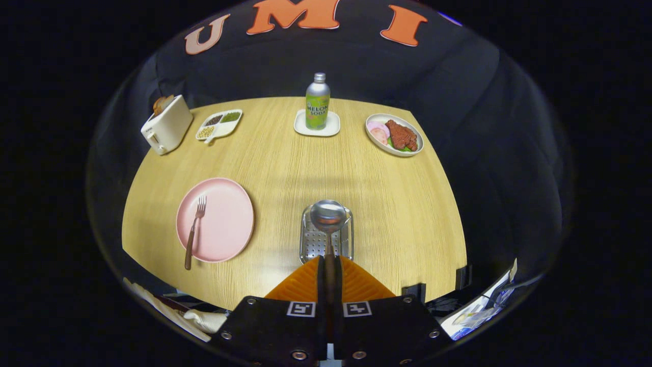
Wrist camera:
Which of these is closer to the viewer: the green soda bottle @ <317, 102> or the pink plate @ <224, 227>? The pink plate
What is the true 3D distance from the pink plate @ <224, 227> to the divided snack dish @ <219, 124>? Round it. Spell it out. Thirty-six centimetres
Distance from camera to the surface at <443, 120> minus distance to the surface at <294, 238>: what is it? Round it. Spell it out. Thirty-four centimetres
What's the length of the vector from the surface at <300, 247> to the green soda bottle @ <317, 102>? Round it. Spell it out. Thirty-five centimetres
